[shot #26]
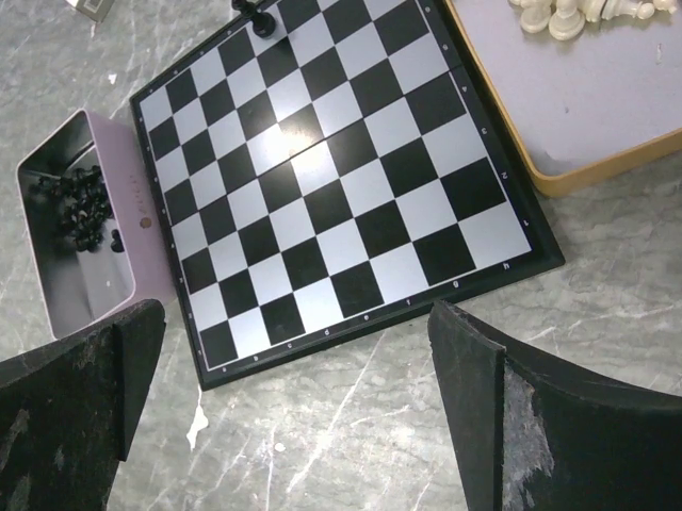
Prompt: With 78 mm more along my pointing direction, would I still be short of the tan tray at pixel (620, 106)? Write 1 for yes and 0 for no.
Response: 1

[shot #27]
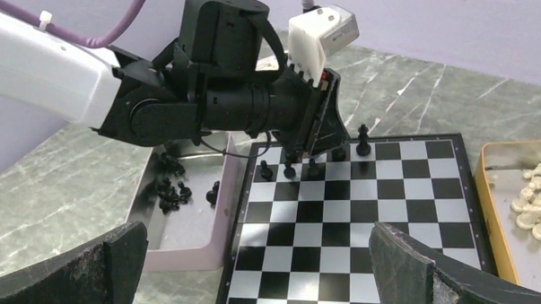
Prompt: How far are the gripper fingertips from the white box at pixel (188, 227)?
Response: 373 mm.

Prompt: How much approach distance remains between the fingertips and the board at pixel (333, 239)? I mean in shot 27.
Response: 151 mm.

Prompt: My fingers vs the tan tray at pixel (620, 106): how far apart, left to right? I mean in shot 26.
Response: Right 186 mm.

